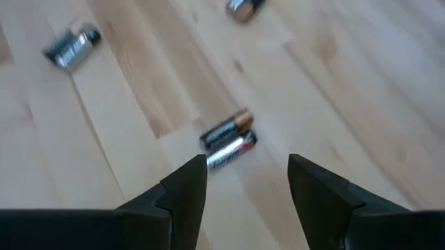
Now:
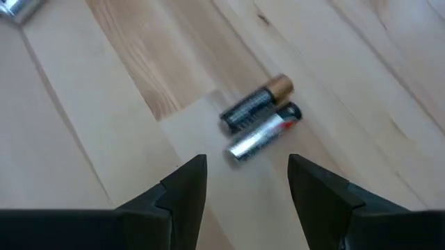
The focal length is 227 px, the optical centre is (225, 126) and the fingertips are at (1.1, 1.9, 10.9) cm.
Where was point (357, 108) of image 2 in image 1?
[302, 135]
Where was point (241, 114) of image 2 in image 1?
[213, 136]
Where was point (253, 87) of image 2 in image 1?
[224, 116]
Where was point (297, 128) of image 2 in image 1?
[255, 148]
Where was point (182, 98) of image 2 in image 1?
[175, 123]
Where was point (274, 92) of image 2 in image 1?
[238, 122]
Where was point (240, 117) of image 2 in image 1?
[212, 138]
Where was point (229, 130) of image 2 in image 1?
[205, 147]
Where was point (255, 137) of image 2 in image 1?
[223, 152]
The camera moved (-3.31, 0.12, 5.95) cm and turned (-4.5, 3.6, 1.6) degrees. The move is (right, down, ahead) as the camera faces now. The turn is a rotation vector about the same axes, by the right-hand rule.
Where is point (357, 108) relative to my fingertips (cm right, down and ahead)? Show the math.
Match in image 1: (302, 135)
Lens distortion: small
Corrected for the turn = (302, 135) rotated by (4.5, -3.6, -1.6) degrees = (286, 115)
Parallax in x = 286 − 357 = -71 px
Pixels from centre = 286 − 225 = 61 px
Depth = (focal length × move right − pixels from centre × move ahead) / parallax = (227 × (-3.31) − 61 × 5.95) / (-71) = (-751.37 − 362.95) / (-71) = -1114.32 / (-71) = 15.7 cm
Right of the camera = (x − centre x) × depth / focal length = (357 − 225) × 15.7 / 227 = 9.1 cm
Down from the camera = (y − centre y) × depth / focal length = (108 − 126) × 15.7 / 227 = -1.2 cm
Offset = (right, down, depth) − fingertips = (9.1, -1.2, 15.7) − (1.1, 1.9, 10.9) = (8.0, -3.1, 4.8) cm
Between the fingers? no
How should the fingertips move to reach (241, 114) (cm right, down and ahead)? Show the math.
Match in image 1: (213, 136)
Lens distortion: small
Corrected for the turn = (213, 136) rotated by (4.5, -3.6, -1.6) degrees = (199, 119)
Parallax in x = 199 − 241 = -42 px
Pixels from centre = 199 − 225 = -26 px
Depth = (focal length × move right − pixels from centre × move ahead) / parallax = (227 × (-3.31) − (-26) × 5.95) / (-42) = (-751.37 − (-154.7)) / (-42) = -596.67 / (-42) = 14.2 cm
Right of the camera = (x − centre x) × depth / focal length = (241 − 225) × 14.2 / 227 = 1.0 cm
Down from the camera = (y − centre y) × depth / focal length = (114 − 126) × 14.2 / 227 = -0.8 cm
Offset = (right, down, depth) − fingertips = (1.0, -0.8, 14.2) − (1.1, 1.9, 10.9) = (-0.1, -2.7, 3.3) cm
Between the fingers? no
